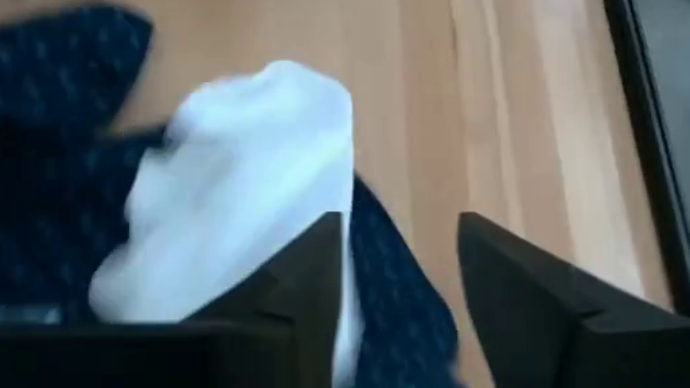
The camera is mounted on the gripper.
> Sideways, where's the white garment at 233,183 compared to the fingertips?
A) left: 6.4 centimetres
B) right: 6.4 centimetres
A
> Along the approach axis only, how far from the fingertips to the white garment at 233,183?
A) 3.5 centimetres
B) 7.5 centimetres
C) 5.1 centimetres
D) 2.4 centimetres
B
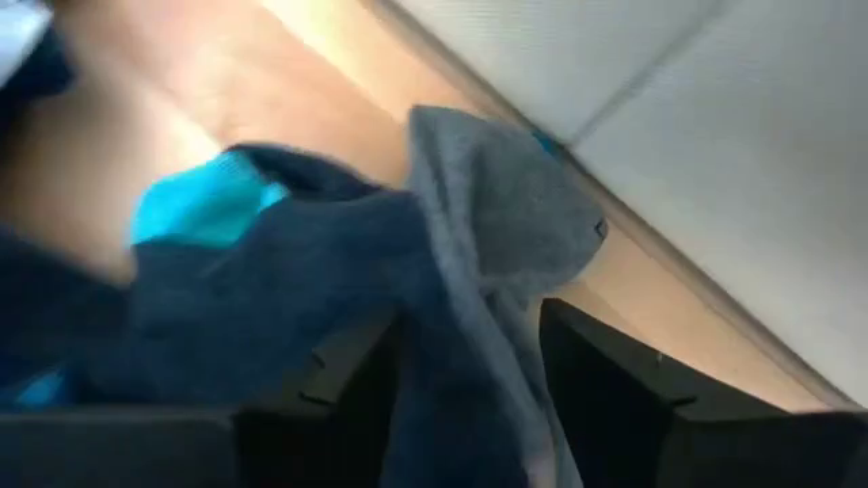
> Along the approach axis only, how far from the fingertips to the grey-blue garment at 461,271?
1.3 centimetres
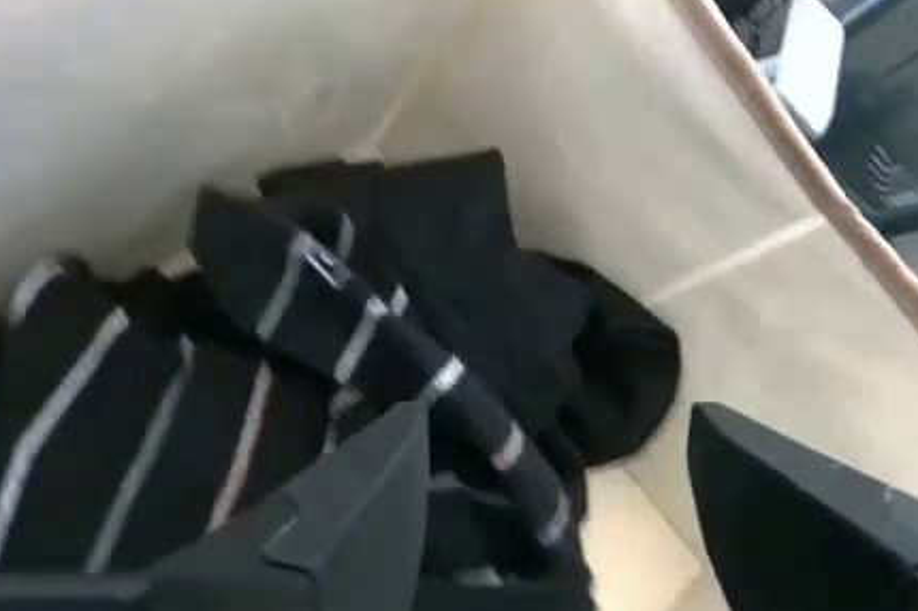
> Along the approach axis only, how far from the fingertips to the striped black garment at 276,432?
A) 5.0 centimetres
B) 3.1 centimetres
A
